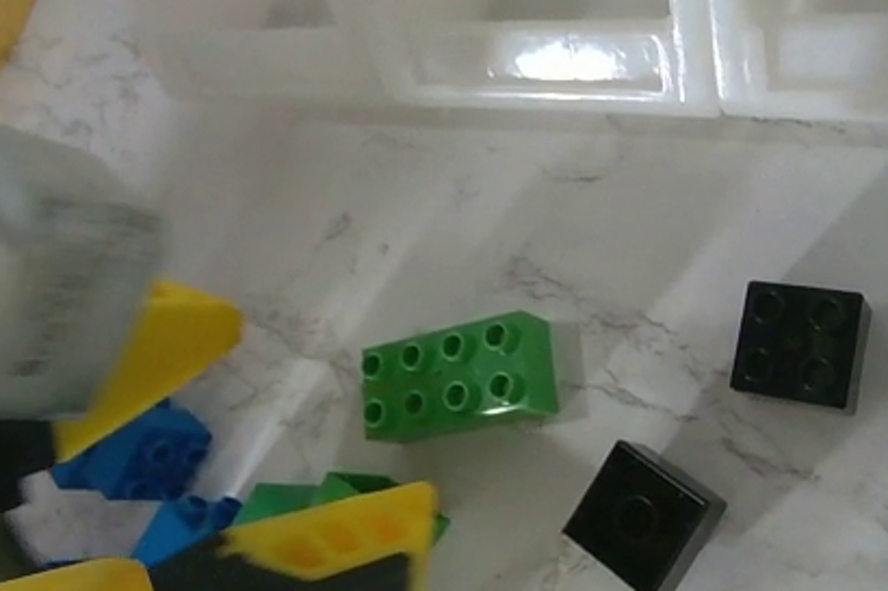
the green lego at (481, 373)_width ... 32 mm
the blue lego at (185, 522) depth (from camera) ... 293 mm
the green lego at (481, 373) span ... 64 mm
the green lego at (481, 373) depth estimate ... 268 mm
